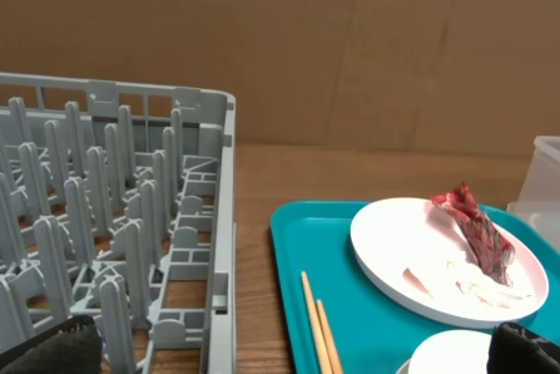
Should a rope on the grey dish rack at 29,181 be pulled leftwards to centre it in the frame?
No.

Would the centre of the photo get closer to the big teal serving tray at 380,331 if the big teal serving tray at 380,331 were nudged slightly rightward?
No.

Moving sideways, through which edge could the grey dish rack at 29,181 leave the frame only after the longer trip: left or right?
Right.

